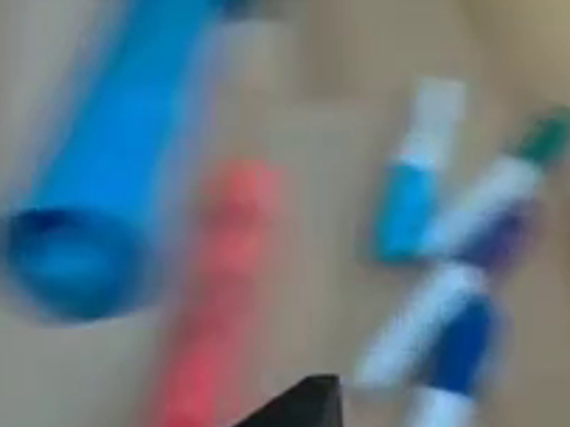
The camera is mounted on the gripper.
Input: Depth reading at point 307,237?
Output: About 308 millimeters.
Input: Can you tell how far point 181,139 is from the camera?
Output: About 130 millimeters.
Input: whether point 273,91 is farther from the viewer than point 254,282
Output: Yes.
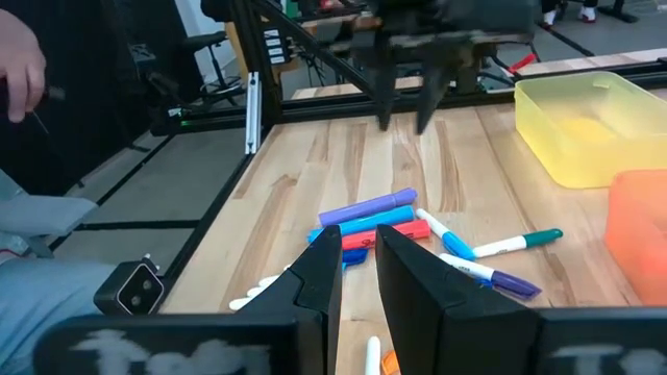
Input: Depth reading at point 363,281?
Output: About 328 millimeters.
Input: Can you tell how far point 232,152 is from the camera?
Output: About 2654 millimeters.
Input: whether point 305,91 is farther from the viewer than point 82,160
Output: No.
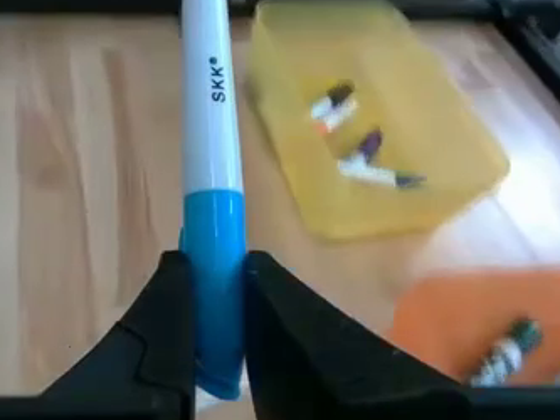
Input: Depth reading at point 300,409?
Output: About 73 millimeters.
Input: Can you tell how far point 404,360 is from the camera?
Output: About 71 millimeters.
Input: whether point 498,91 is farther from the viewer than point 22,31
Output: Yes.
